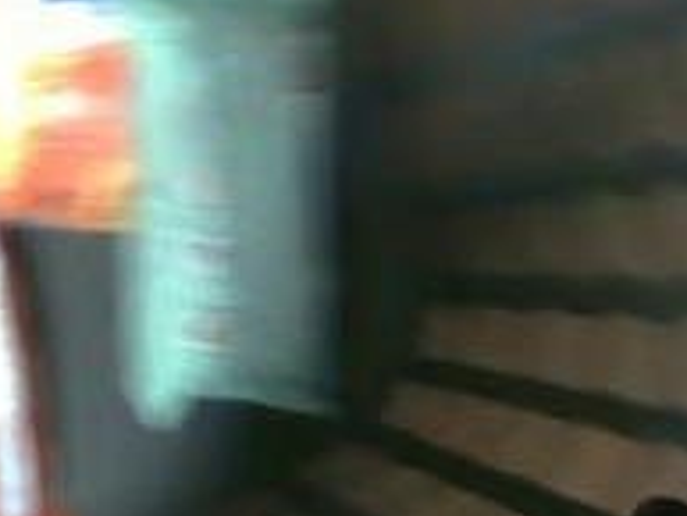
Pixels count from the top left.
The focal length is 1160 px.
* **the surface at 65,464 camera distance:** 32.8 cm
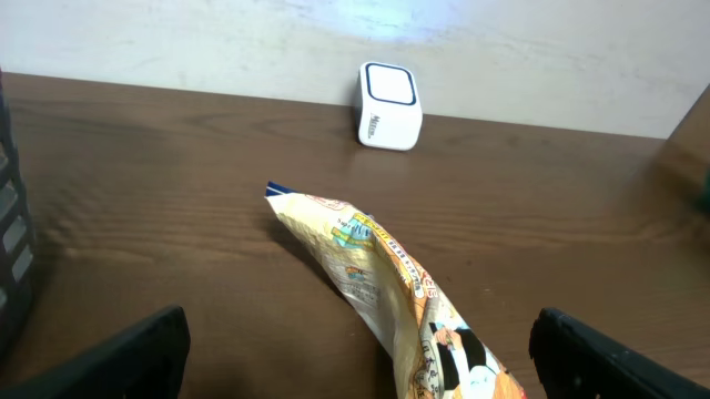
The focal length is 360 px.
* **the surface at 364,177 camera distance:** 45.1 cm
